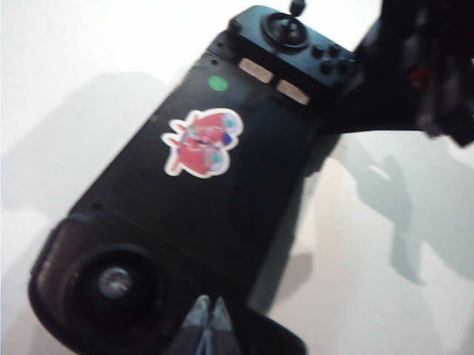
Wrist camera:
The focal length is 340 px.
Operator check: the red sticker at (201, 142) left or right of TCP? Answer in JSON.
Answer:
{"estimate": "left"}
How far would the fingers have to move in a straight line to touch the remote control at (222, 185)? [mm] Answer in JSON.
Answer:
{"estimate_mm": 70}
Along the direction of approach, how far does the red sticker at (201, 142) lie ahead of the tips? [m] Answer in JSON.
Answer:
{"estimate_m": 0.086}
